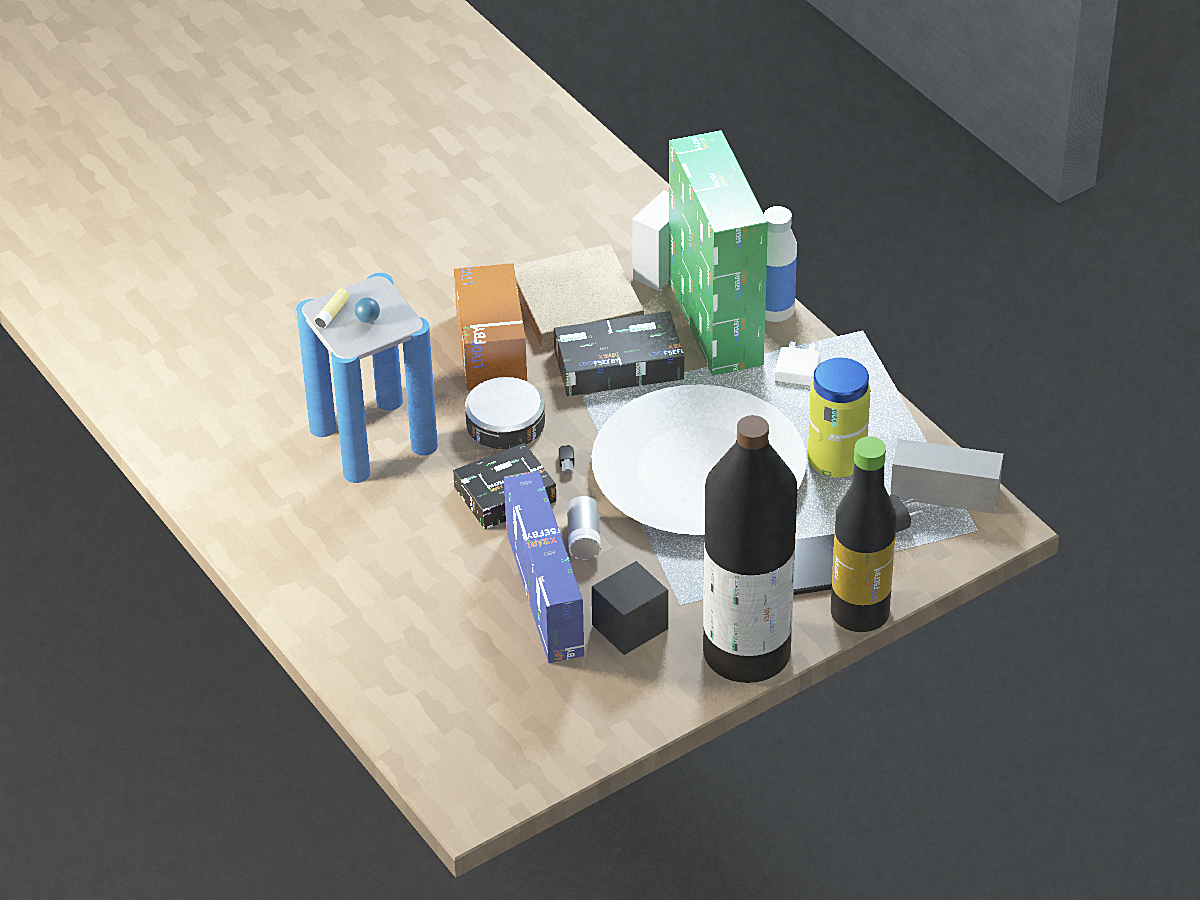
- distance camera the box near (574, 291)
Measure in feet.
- around 11.5 ft
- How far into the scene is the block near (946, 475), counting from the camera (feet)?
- around 10.6 ft
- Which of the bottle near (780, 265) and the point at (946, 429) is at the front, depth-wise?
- the bottle near (780, 265)
